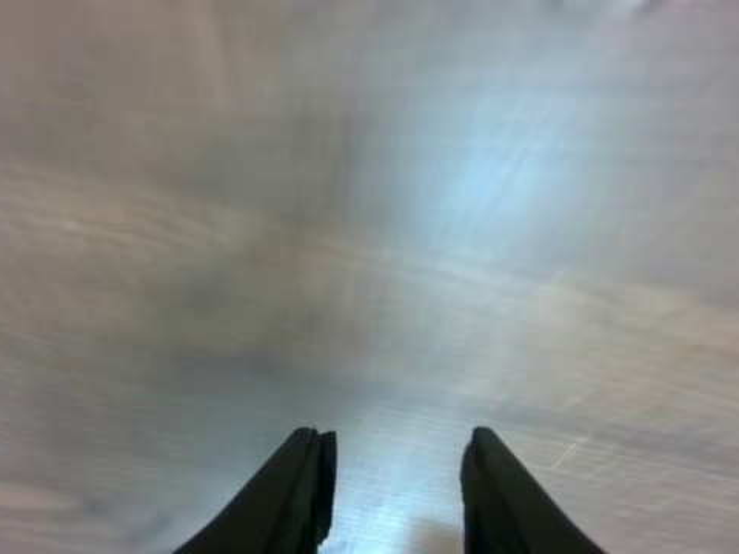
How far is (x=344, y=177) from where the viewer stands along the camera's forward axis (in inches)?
9.13

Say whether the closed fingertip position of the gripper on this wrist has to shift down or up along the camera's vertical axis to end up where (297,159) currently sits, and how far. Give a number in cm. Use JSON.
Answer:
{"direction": "up", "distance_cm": 8.8}

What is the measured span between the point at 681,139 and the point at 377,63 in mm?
146

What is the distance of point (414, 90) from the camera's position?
0.226 m

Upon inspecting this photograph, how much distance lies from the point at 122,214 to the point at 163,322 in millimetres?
54

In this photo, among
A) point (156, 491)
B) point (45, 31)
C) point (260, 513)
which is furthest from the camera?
point (156, 491)

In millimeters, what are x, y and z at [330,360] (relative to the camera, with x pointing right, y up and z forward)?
(-19, -41, 245)

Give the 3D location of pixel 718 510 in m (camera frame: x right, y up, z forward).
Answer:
(0.186, -0.124, 0.259)

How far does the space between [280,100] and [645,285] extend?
0.194 meters

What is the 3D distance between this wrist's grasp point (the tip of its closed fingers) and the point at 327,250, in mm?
151

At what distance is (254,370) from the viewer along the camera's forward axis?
9.68 inches

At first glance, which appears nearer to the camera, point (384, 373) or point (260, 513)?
point (260, 513)

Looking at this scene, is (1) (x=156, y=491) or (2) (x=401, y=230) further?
(1) (x=156, y=491)

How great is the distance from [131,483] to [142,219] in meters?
0.135

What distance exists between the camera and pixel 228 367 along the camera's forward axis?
24.6 cm

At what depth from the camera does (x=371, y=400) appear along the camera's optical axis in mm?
248

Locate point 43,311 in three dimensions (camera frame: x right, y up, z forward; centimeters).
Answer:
(-15.6, -1.7, 24.1)

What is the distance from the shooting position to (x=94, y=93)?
0.226 metres

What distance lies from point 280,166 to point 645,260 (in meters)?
0.180

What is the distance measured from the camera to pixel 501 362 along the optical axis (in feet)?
0.806

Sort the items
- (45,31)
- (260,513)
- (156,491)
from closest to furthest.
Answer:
(260,513) < (45,31) < (156,491)

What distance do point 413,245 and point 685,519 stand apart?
0.208 metres

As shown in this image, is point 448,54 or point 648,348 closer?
point 448,54

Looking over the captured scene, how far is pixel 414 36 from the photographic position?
0.730 ft

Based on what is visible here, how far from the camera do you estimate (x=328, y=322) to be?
24.2cm

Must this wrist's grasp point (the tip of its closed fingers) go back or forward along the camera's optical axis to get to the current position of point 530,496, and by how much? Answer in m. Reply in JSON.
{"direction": "back", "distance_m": 0.029}

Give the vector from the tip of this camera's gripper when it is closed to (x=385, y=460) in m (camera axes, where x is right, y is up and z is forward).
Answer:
(0.007, -0.060, 0.158)
